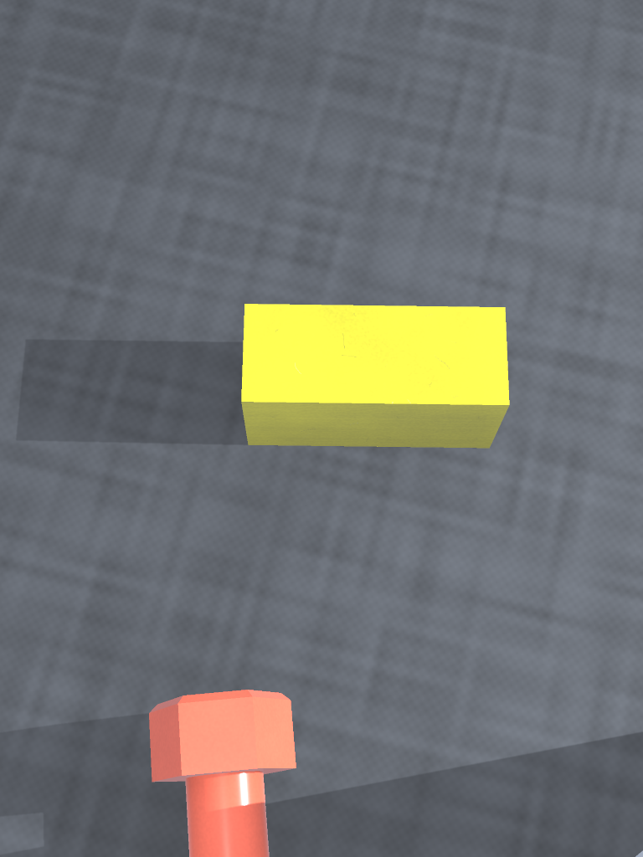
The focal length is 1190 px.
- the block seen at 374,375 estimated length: 0.07m
